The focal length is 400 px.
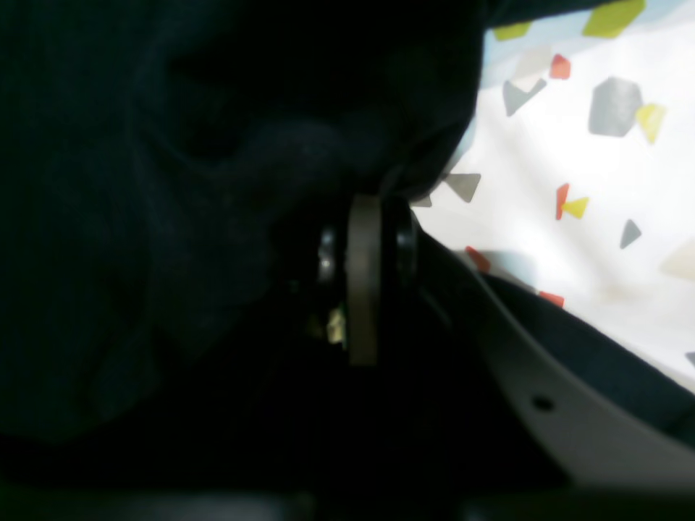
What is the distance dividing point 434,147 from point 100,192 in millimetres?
99

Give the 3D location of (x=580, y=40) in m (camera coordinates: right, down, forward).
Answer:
(0.059, -0.056, 0.095)

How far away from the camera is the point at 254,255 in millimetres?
116

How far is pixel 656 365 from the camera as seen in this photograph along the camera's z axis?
0.107 metres

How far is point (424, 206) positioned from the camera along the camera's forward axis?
108 millimetres

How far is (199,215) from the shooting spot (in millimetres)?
116

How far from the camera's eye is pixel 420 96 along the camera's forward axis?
9.7cm

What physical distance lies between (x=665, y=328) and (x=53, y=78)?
0.617 ft

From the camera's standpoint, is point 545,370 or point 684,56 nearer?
point 545,370

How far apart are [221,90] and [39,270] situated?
8.7 centimetres

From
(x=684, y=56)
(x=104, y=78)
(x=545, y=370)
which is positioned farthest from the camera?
(x=104, y=78)

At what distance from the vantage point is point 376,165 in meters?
0.104

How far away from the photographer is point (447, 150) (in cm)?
10.2

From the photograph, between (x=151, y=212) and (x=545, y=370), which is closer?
(x=545, y=370)

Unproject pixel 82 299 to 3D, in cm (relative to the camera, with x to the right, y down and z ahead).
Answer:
(-8.5, 1.3, 13.5)

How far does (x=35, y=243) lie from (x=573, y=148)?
164mm

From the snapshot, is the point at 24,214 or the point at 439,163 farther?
the point at 24,214

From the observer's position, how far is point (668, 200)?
99mm

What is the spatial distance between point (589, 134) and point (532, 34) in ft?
0.097

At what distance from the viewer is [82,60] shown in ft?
0.377

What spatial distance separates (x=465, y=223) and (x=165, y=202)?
0.086 m

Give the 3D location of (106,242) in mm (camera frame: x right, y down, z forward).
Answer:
(-74, -6, 128)

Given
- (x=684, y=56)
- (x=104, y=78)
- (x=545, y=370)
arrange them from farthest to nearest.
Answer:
(x=104, y=78), (x=684, y=56), (x=545, y=370)
